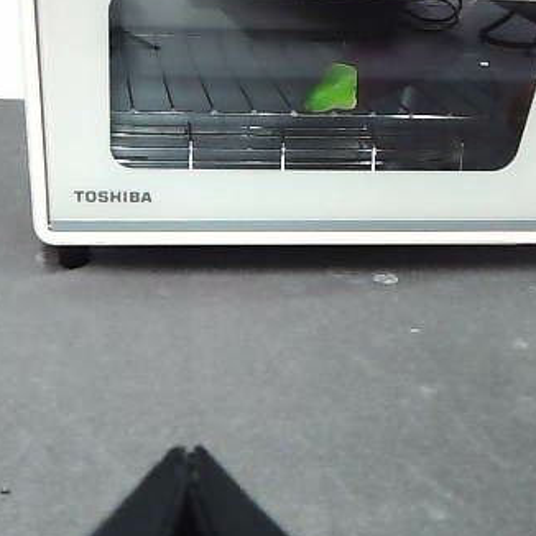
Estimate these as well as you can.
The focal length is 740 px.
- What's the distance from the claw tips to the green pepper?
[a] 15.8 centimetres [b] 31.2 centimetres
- b
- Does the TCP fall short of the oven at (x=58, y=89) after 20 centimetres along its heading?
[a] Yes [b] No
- a
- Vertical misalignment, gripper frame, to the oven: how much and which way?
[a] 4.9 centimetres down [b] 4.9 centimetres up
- b
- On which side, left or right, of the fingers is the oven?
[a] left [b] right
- a
